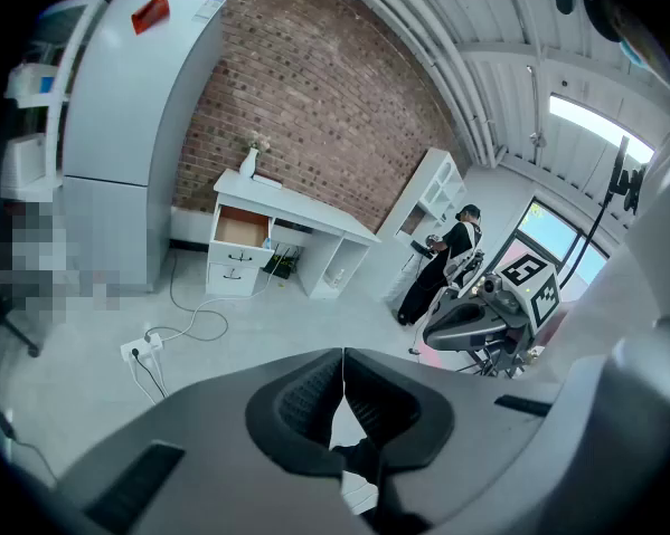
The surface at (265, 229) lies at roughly 0.92 m from the camera.
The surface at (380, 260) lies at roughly 1.89 m from the camera.
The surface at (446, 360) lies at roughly 1.63 m from the camera.
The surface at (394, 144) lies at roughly 1.37 m from the camera.
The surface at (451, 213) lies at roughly 2.06 m from the camera.
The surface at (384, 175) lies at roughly 1.56 m from the camera.
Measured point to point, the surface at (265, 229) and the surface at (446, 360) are 2.30 m apart.
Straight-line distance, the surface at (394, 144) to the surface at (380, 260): 1.24 m.
